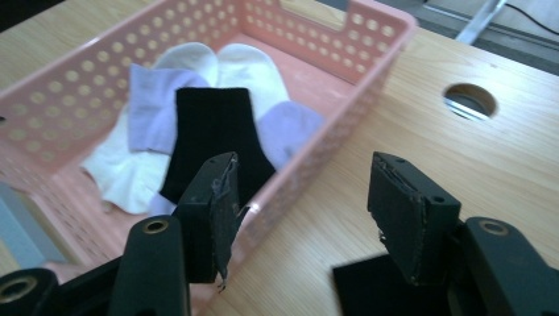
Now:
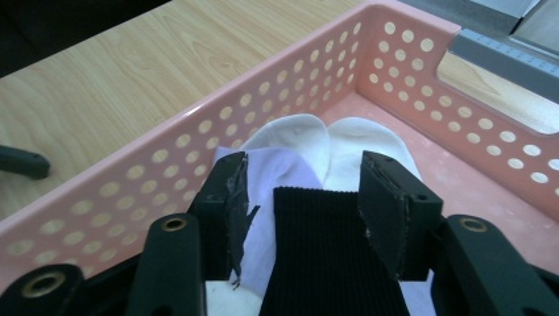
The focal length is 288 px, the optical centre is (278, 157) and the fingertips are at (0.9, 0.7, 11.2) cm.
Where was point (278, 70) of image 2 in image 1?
[165, 8]
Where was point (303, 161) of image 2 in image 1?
[200, 77]
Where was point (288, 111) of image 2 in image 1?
[183, 42]
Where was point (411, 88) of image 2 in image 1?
[272, 20]
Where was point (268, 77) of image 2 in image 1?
[158, 13]
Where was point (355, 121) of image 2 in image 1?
[235, 47]
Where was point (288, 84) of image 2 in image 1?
[177, 21]
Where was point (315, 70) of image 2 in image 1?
[198, 11]
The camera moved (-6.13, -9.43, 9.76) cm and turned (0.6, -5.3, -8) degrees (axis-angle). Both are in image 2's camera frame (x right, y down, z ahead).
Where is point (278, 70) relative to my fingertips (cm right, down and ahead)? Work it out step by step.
In image 1: (165, 8)
Lens distortion: small
With the camera's turn undone = (165, 8) rotated by (-0.6, 5.3, 8) degrees = (216, 4)
Parallax in y = 4 - 70 = -66 px
Pixels from centre = 4 - 157 = -153 px
Depth = (focal length × move down - pixels from centre × move ahead) / parallax = (288 × (-9.43) - (-153) × 9.76) / (-66) = (-2715.84 - (-1493.28)) / (-66) = -1222.56 / (-66) = 18.5 cm
Right of the camera = (x - centre x) × depth / focal length = (278 - 278) × 18.5 / 288 = 0.0 cm
Down from the camera = (y - centre y) × depth / focal length = (70 - 157) × 18.5 / 288 = -5.6 cm
From the fingertips = (right, down, depth) - fingertips = (0.0, -5.6, 18.5) - (0.9, 0.7, 11.2) = (-0.9, -6.3, 7.3) cm
Is that point where the fingertips would close? no
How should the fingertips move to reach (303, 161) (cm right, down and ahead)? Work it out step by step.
In image 1: (200, 77)
Lens distortion: small
With the camera's turn undone = (200, 77) rotated by (-0.6, 5.3, 8) degrees = (239, 74)
Parallax in y = 74 - 161 = -87 px
Pixels from centre = 74 - 157 = -83 px
Depth = (focal length × move down - pixels from centre × move ahead) / parallax = (288 × (-9.43) - (-83) × 9.76) / (-87) = (-2715.84 - (-810.08)) / (-87) = -1905.76 / (-87) = 21.9 cm
Right of the camera = (x - centre x) × depth / focal length = (303 - 278) × 21.9 / 288 = 1.9 cm
Down from the camera = (y - centre y) × depth / focal length = (161 - 157) × 21.9 / 288 = 0.3 cm
From the fingertips = (right, down, depth) - fingertips = (1.9, 0.3, 21.9) - (0.9, 0.7, 11.2) = (1.0, -0.4, 10.7) cm
Is that point where the fingertips would close? no
